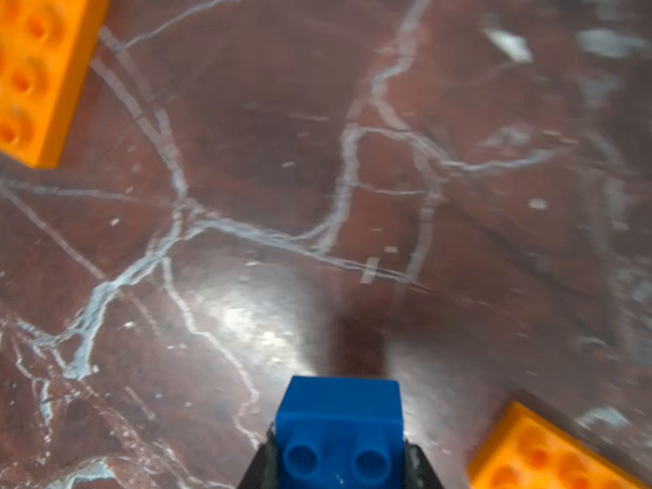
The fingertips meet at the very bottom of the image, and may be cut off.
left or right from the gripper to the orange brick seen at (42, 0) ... left
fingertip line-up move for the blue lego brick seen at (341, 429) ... right: 0.00 metres, up: 0.01 metres
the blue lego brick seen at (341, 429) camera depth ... 0.09 metres
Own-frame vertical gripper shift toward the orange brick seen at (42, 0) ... up
